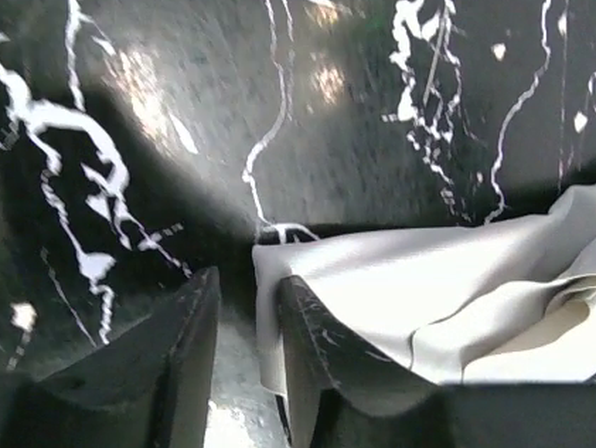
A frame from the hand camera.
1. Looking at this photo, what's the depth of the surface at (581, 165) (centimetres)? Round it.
about 21 centimetres
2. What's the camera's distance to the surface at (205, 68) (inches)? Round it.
about 5 inches
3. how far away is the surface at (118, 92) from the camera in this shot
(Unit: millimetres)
about 125 millimetres
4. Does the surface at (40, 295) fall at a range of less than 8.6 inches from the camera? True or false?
true
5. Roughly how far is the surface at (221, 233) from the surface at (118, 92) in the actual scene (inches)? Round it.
about 2 inches
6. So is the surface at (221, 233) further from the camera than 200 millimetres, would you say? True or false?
false
